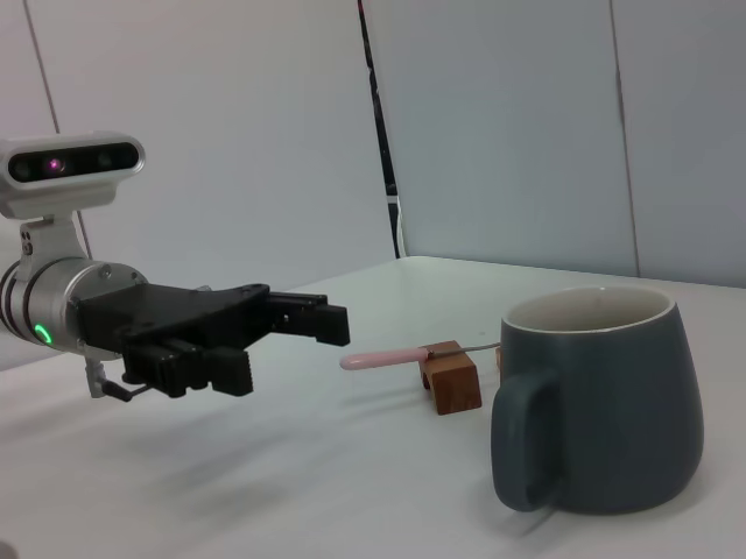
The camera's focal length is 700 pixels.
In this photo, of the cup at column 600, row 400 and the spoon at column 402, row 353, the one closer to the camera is the cup.
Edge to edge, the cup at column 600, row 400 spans 10 cm.
